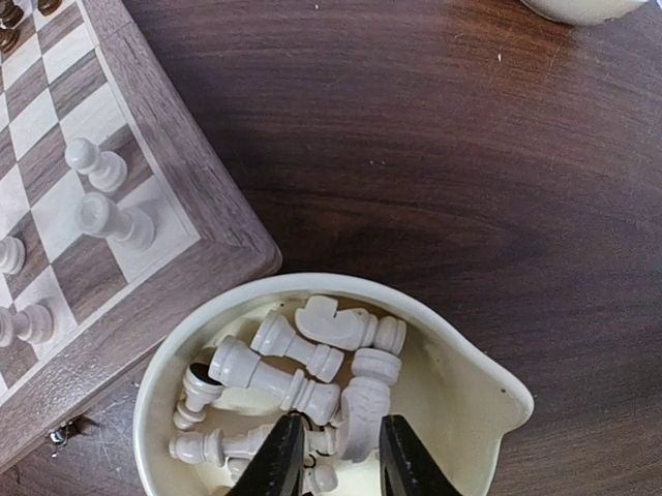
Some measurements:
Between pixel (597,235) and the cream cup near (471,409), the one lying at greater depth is pixel (597,235).
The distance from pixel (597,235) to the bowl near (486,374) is 4.9 in.
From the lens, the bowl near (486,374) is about 3.5 in away.
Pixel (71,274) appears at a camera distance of 4.4 in.
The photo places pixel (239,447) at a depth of 4.3 in.
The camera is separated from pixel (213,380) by 4.5 in.
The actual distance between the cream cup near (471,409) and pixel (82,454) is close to 7.2 in.
